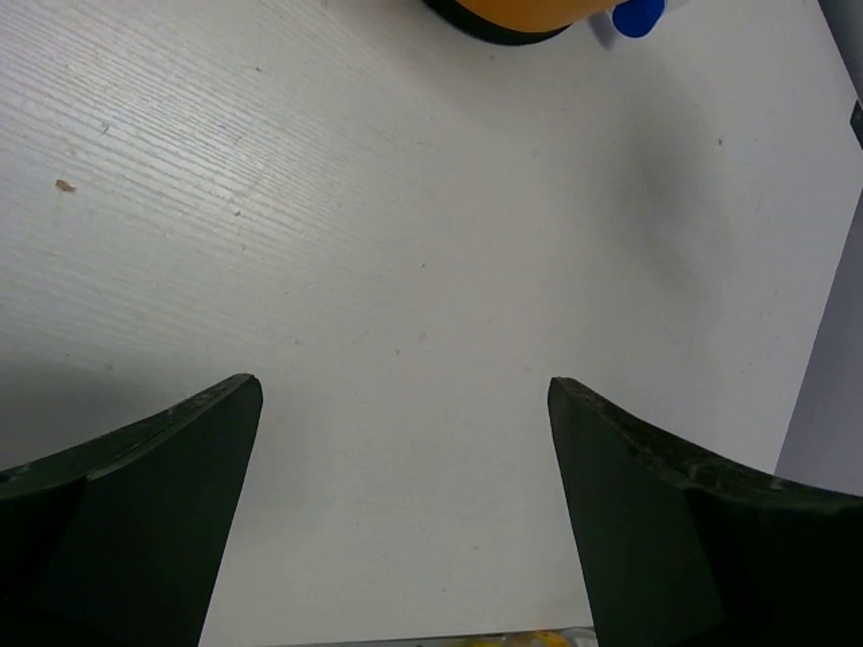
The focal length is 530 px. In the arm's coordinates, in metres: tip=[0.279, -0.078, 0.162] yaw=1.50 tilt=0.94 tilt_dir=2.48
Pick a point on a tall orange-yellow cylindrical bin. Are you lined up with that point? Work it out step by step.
Tall orange-yellow cylindrical bin: at (495, 20)
Spot straight below the gripper: (233, 327)
Gap right in the picture ≈ 0.146 m
Gap up in the picture ≈ 0.170 m
Picture right, in the arm's axes = (cos(yaw), sin(yaw)) = (cos(1.50), sin(1.50)) = (0.071, 0.997)
Picture up, in the arm's axes = (-sin(yaw), cos(yaw)) = (-0.997, 0.071)
Move = gap right · picture right + gap up · picture up = 0.146 · (0.071, 0.997) + 0.170 · (-0.997, 0.071) = (-0.159, 0.158) m
New position = tip + move = (0.279, -0.078) + (-0.159, 0.158) = (0.120, 0.080) m
Length of the move = √((-0.159)² + 0.158²) = 0.224 m
Lined up (within 0.02 m)? 0.224 ≥ 0.02, so no
